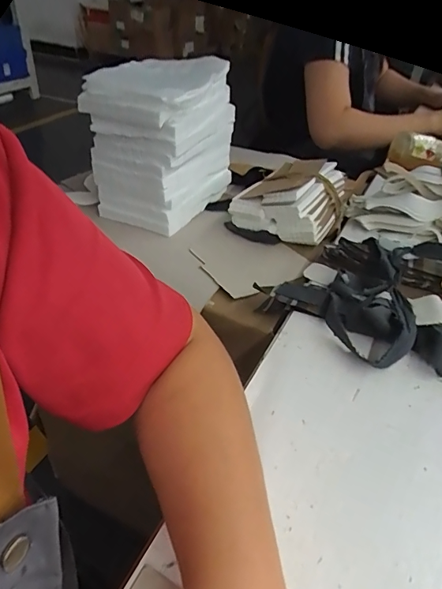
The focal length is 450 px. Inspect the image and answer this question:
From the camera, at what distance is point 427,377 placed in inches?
16.19

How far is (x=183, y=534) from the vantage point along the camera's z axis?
0.231 meters

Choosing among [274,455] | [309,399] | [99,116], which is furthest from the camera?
[99,116]

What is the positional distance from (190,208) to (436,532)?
0.479m

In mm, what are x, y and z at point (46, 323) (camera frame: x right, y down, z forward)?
(-86, 14, 219)

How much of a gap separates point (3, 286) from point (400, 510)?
29.6cm

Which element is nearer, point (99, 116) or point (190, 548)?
point (190, 548)

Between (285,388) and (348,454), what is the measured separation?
77 millimetres

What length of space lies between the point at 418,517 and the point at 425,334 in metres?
0.173

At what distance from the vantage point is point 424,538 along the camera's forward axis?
301 mm

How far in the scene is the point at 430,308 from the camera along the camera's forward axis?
0.443 metres

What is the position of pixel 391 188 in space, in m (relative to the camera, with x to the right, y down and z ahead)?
(0.234, -0.145, 0.609)

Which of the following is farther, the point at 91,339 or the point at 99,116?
the point at 99,116

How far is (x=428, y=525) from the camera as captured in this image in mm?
307

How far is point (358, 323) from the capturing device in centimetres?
44.4

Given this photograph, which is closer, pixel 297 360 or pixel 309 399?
pixel 309 399

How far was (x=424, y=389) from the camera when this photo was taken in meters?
0.400

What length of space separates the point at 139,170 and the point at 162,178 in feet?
0.117

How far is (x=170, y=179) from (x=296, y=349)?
0.287 metres

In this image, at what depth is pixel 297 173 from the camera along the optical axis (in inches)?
24.87

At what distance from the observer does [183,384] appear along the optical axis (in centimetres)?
27.7

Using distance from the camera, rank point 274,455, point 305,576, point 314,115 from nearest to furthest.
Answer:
point 305,576 < point 274,455 < point 314,115

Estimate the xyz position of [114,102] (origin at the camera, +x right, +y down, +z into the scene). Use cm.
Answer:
(-12.5, -22.5, 52.1)
